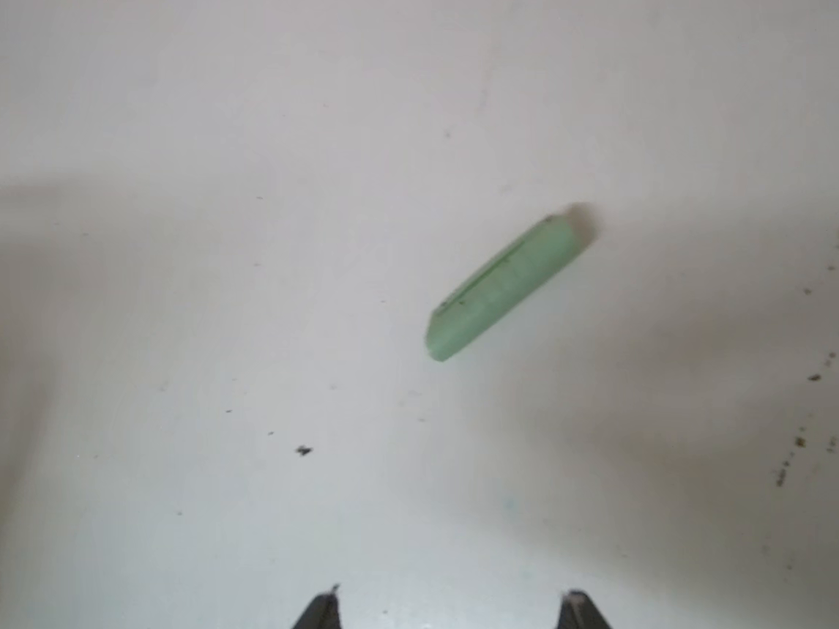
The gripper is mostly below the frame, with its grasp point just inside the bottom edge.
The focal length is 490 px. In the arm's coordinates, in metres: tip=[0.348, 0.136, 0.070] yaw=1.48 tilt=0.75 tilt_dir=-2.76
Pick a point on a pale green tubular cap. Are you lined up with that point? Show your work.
Pale green tubular cap: at (545, 249)
Where the gripper would land, going straight down: (524, 561)
Offset right in the image: about 0.010 m
Offset up in the image: about 0.092 m
Image right, in the arm's axes = (cos(yaw), sin(yaw)) = (cos(1.48), sin(1.48)) = (0.091, 0.996)
Image up, in the arm's axes = (-sin(yaw), cos(yaw)) = (-0.996, 0.091)
Move = offset right * image right + offset up * image up = 0.010 * (0.091, 0.996) + 0.092 * (-0.996, 0.091) = (-0.091, 0.018) m
Target = tip + move = (0.348, 0.136) + (-0.091, 0.018) = (0.257, 0.154) m
Distance to move = sqrt((-0.091)^2 + 0.018^2) = 0.093 m
Lined up (within 0.02 m)? 0.093 >= 0.02, so no
